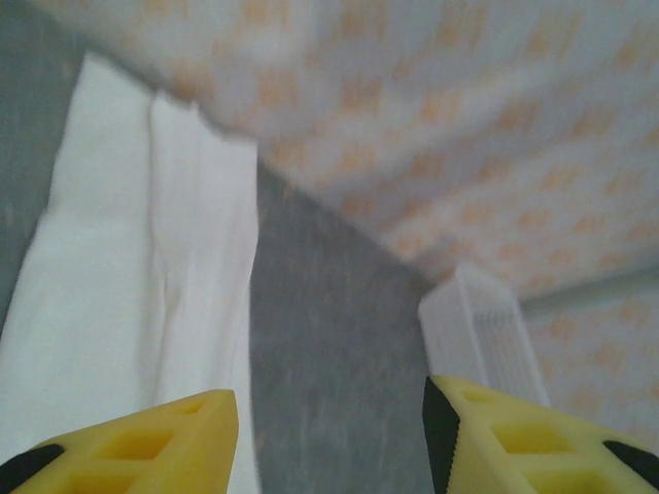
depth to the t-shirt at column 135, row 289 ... 13.8 in
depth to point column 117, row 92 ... 16.2 in
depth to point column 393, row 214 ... 25.1 in
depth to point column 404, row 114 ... 18.9 in
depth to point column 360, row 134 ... 19.9 in
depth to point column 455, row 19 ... 15.2 in
